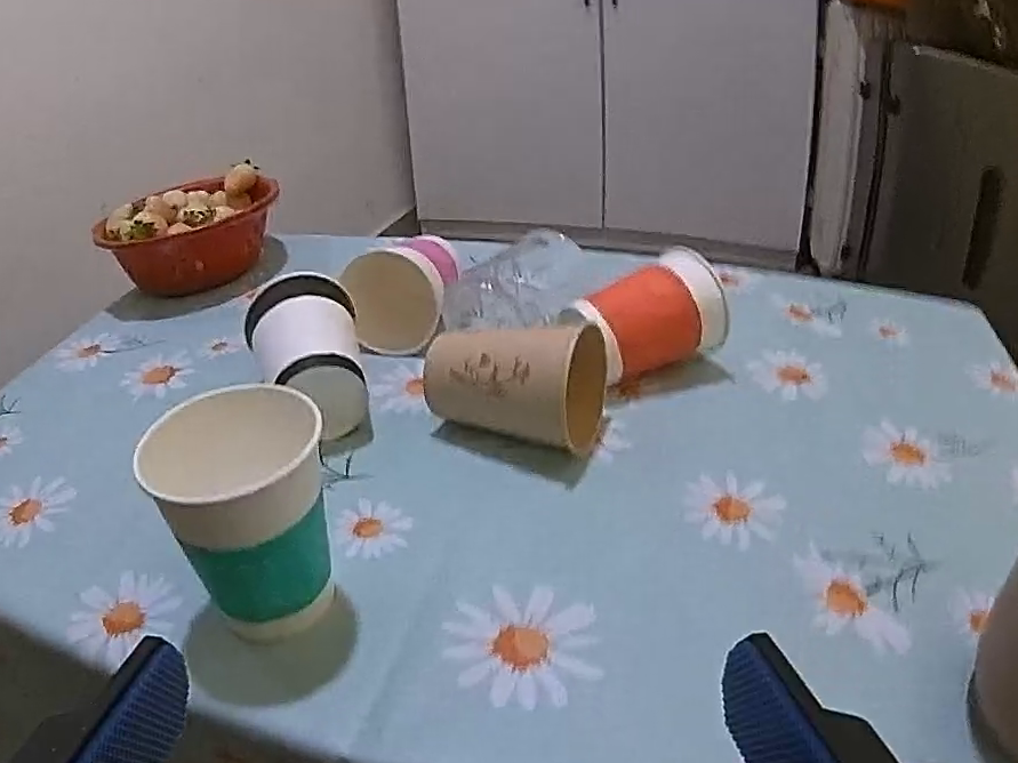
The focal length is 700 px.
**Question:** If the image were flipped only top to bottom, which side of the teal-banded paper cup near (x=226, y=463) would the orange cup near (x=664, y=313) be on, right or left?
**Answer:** right

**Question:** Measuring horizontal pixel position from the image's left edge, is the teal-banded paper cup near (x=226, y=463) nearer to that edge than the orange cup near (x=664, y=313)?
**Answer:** yes

